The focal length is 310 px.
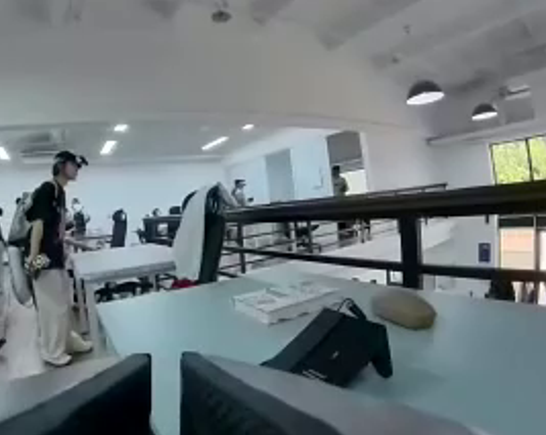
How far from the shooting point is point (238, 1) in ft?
11.906

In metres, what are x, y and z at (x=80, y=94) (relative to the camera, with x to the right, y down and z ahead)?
(-2.068, -1.414, 2.826)

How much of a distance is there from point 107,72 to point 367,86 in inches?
178.27

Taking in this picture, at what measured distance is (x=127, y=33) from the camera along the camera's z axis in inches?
123.96

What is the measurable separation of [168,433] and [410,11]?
5407 mm

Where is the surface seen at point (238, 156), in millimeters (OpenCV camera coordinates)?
(-594, -1104, 5544)

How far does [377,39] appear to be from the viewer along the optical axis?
4.850 m

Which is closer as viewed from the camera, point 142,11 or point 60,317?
point 60,317

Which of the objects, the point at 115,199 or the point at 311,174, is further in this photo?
the point at 311,174

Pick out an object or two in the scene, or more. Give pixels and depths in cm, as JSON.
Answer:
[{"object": "black bag", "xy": [348, 346], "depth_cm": 46.3}]

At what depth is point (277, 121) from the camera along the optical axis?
184.24 inches

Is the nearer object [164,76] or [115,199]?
[164,76]

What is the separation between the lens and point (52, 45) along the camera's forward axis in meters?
2.585

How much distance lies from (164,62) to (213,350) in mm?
3807

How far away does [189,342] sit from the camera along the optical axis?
0.663 m

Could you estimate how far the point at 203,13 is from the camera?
3.525m

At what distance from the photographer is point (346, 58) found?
5.392 meters

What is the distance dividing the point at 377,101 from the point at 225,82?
3143 mm
